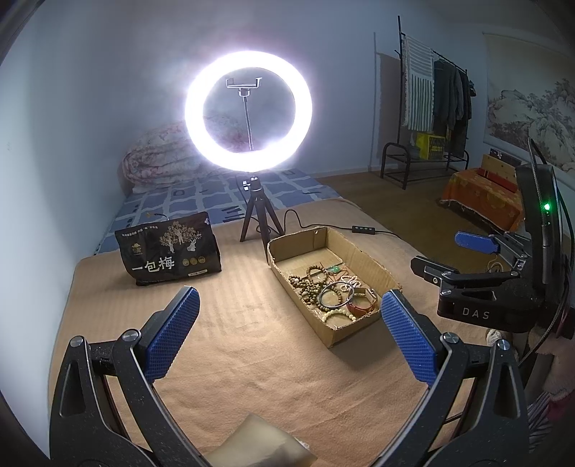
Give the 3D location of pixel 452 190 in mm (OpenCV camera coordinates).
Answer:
(1284, -277, 1364)

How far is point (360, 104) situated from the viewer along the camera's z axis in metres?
1.821

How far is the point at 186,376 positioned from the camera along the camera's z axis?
0.268m

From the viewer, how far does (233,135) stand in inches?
43.00

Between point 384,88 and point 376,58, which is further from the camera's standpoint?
point 384,88

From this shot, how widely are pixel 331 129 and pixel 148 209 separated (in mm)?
1650

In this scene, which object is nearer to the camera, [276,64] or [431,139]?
[276,64]

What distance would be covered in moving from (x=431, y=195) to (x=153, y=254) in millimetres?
2044

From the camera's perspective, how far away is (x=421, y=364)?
62mm

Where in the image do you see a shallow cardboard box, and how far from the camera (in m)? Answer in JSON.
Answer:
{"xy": [363, 259], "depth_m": 0.448}

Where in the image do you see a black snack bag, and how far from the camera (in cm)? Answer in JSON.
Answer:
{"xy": [169, 248], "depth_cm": 44.0}

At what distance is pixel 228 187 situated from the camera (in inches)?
39.93

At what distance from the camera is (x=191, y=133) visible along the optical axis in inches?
15.17

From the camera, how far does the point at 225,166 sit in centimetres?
44.3

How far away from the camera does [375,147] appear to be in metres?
2.127

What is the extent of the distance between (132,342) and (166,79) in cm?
167.4

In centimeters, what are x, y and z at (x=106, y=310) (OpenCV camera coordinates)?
(-42.1, 19.5, 35.5)

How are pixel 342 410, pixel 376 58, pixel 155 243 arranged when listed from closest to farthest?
pixel 342 410 → pixel 155 243 → pixel 376 58

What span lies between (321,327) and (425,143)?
2229mm

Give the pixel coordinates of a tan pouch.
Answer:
(259,445)
